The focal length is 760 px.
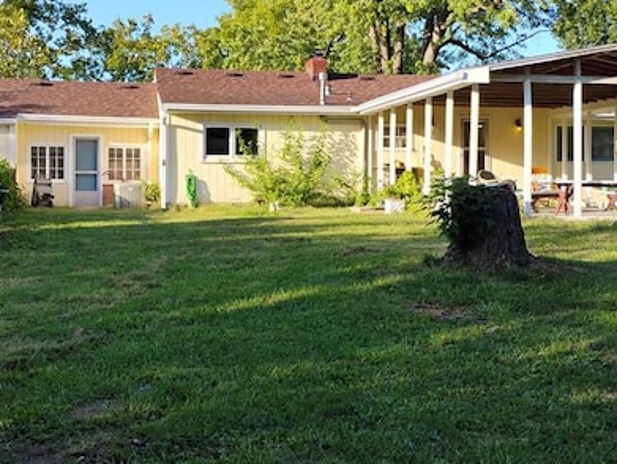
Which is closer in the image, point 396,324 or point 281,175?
point 396,324

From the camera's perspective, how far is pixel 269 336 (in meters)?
5.58

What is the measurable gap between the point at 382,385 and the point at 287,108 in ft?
48.3

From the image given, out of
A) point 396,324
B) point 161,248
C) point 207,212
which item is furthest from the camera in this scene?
point 207,212

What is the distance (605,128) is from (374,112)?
846 centimetres

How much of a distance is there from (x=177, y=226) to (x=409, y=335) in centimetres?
881

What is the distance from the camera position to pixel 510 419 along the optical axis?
4.12 metres

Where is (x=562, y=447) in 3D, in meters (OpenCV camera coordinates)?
(1.21, 1.02, 3.78)

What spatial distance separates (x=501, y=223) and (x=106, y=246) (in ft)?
18.3

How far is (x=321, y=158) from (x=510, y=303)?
12.8m

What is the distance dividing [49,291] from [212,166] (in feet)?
38.3

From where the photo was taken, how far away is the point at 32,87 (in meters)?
21.9

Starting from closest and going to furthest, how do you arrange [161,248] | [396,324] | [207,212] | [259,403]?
[259,403], [396,324], [161,248], [207,212]

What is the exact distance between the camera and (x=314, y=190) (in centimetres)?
1909

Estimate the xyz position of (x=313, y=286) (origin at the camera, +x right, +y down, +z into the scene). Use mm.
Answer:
(42, 523, 7436)

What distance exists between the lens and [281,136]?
19.2 meters

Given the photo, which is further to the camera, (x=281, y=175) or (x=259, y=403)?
(x=281, y=175)

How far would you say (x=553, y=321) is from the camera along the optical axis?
619 cm

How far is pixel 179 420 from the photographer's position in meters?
3.91

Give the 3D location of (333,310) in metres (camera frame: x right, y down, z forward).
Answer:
(0.21, 0.65, 6.46)

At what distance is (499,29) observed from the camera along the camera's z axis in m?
33.3

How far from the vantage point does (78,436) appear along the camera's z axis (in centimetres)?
371

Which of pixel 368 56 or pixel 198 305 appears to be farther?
pixel 368 56
